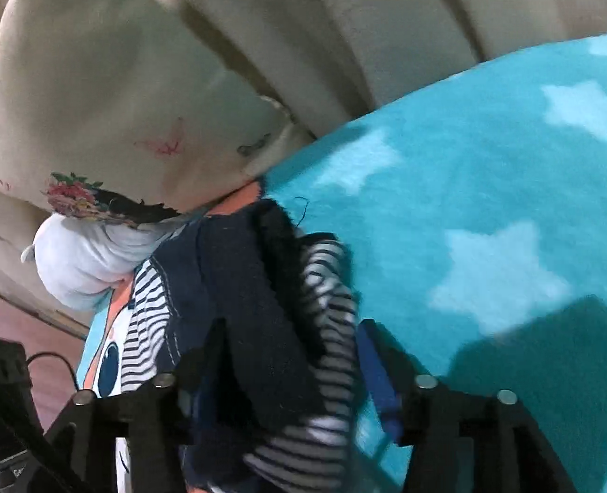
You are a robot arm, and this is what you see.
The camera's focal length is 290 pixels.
Looking at this photo, what's the depth of the spot at (167, 264) (cm)? Tell me briefly. Answer: Depth: 14.2 centimetres.
Looking at this photo, what's the depth of the spot at (254, 119) (cm)? Tell me briefly. Answer: Depth: 21.7 centimetres.
Looking at this photo, what's the depth of the spot at (414, 190) (cm)? Tell me briefly. Answer: Depth: 14.2 centimetres.
Looking at this photo, what's the depth of the spot at (125, 272) (cm)? Tell me briefly. Answer: Depth: 38.4 centimetres.
Looking at this photo, what's the depth of the spot at (276, 430) (cm)? Tell me briefly. Answer: Depth: 9.1 centimetres.
Looking at this photo, what's the depth of the spot at (509, 160) (cm)? Tell me briefly. Answer: Depth: 11.0 centimetres.
So how far away from us is the spot at (330, 113) in this picture (cm)? Tell me briefly. Answer: 23.1 centimetres, roughly.
